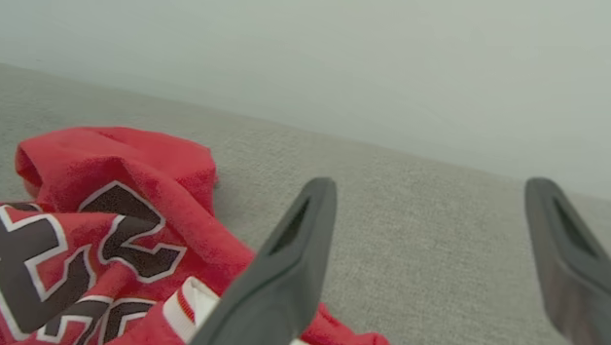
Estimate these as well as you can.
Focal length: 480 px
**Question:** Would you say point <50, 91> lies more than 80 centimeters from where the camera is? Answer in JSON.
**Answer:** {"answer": false}

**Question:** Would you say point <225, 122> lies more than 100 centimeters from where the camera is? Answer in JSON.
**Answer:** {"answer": false}

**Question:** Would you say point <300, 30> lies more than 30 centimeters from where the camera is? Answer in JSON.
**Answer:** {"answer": true}

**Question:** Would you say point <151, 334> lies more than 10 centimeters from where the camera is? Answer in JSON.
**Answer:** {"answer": true}

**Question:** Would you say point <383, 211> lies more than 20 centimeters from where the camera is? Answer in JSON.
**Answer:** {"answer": true}

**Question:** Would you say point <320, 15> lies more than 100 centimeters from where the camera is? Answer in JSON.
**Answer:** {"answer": false}

